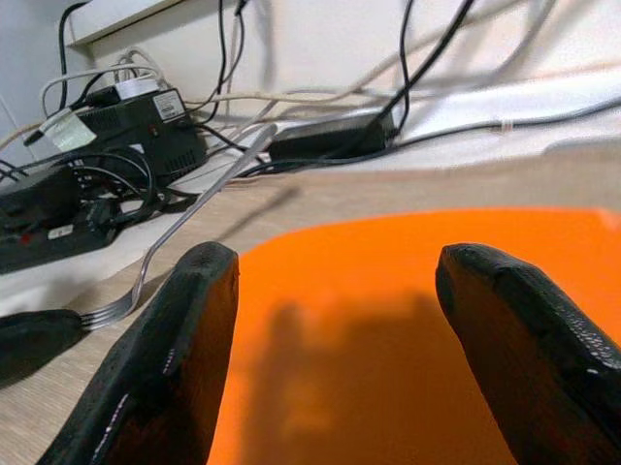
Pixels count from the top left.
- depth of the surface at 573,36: 32.3 cm.
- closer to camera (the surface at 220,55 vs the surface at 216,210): The surface at 216,210.
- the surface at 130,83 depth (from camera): 47.8 cm.
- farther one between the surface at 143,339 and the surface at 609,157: The surface at 609,157.
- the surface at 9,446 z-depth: 15.7 cm.
